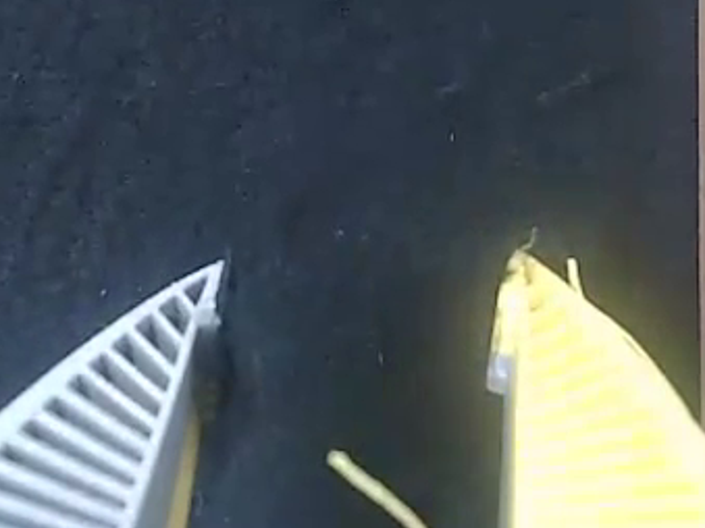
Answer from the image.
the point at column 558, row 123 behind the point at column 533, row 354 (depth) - 8.8 centimetres.
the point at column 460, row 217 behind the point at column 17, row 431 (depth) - 10.0 centimetres.
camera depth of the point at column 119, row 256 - 19.7 centimetres.
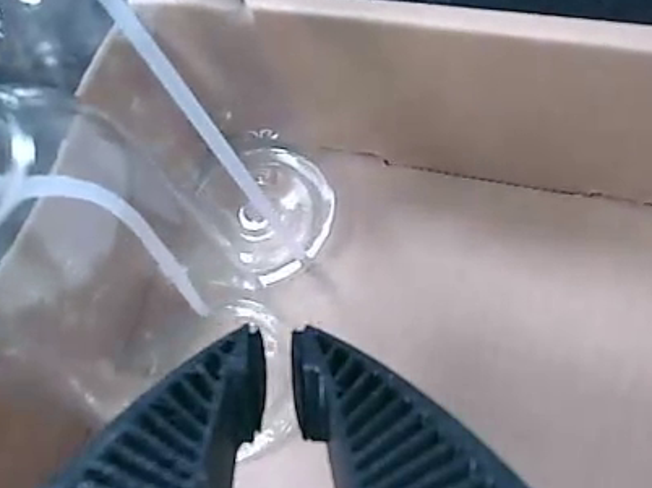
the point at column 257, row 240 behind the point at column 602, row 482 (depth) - 3.4 centimetres.
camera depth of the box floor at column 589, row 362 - 14.4 centimetres.
